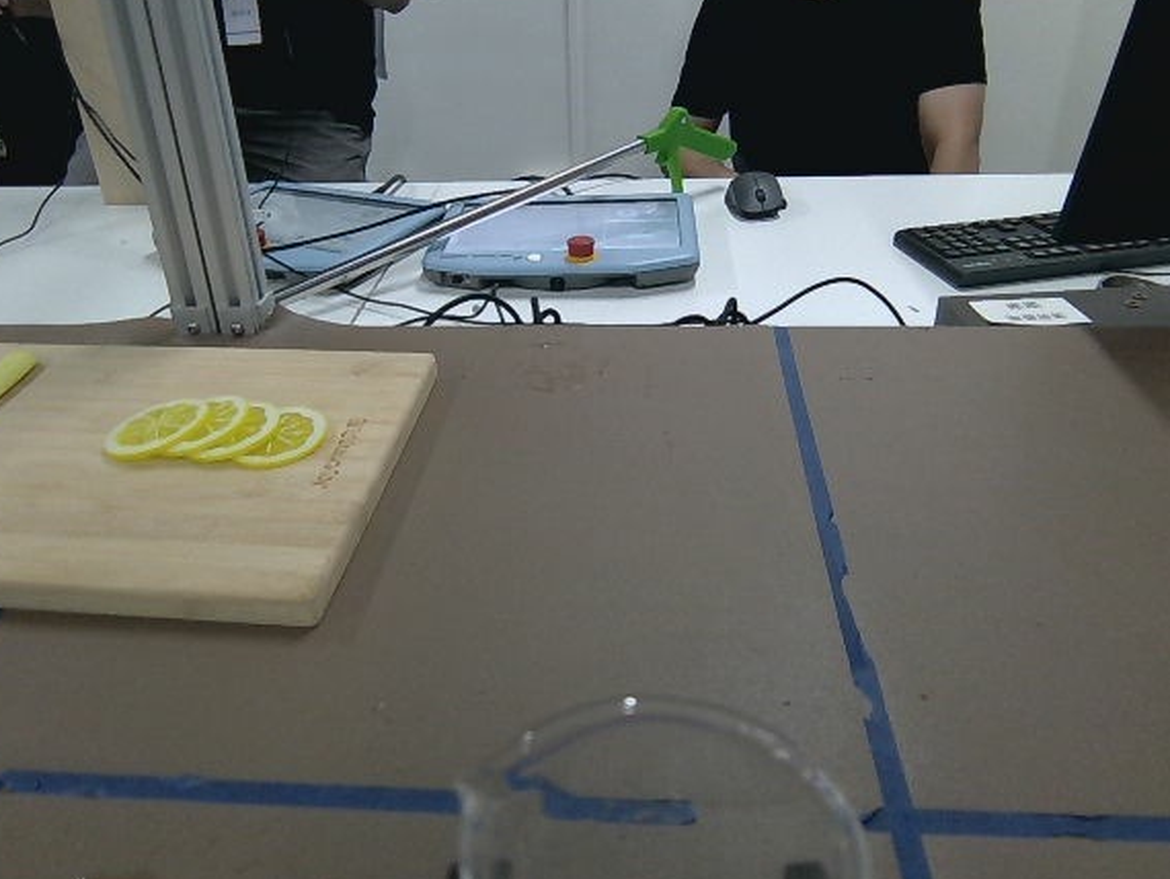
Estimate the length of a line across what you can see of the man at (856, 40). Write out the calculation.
Physical size ≈ 47.5 cm
Endpoints: (690, 40), (982, 40)
Size in the image = 982 - 690 = 292 px
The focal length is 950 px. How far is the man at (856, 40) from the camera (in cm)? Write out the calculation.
Depth = focal length · physical size / size in the image = 950 · 47.5 / 292 = 154.5 cm
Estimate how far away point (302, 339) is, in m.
0.665
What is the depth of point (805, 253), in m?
1.066
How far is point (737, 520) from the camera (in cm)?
48.7
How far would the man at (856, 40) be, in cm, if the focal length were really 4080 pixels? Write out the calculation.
Depth = focal length · physical size / size in the image = 4080 · 47.5 / 292 = 663.7 cm
